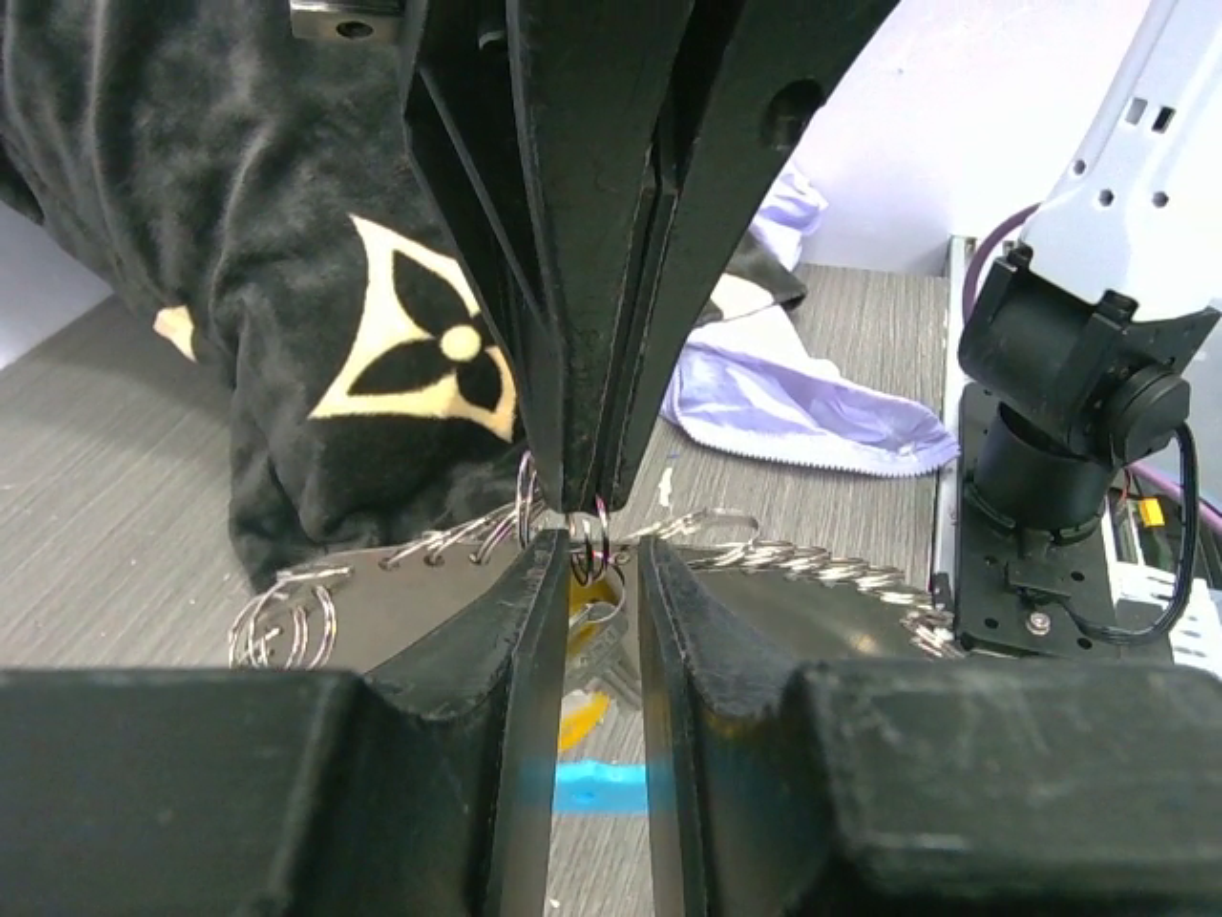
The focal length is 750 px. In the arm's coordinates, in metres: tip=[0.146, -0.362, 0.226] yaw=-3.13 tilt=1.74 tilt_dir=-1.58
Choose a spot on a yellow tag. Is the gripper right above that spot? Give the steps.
Yellow tag: at (1152, 511)
Where the gripper would land: (600, 547)
Gap right in the picture ≈ 0.285 m
Gap up in the picture ≈ 0.192 m
Picture right, in the arm's axes = (cos(yaw), sin(yaw)) = (cos(-3.13), sin(-3.13)) = (-1.000, -0.012)
Picture up, in the arm's axes = (-sin(yaw), cos(yaw)) = (0.012, -1.000)
Move = gap right × picture right + gap up × picture up = 0.285 × (-1.000, -0.012) + 0.192 × (0.012, -1.000) = (-0.283, -0.195) m
Goal = tip + move = (0.146, -0.362) + (-0.283, -0.195) = (-0.137, -0.557) m
Distance to move = √((-0.283)² + (-0.195)²) = 0.344 m
Lined up (within 0.02 m)? 0.344 ≥ 0.02, so no
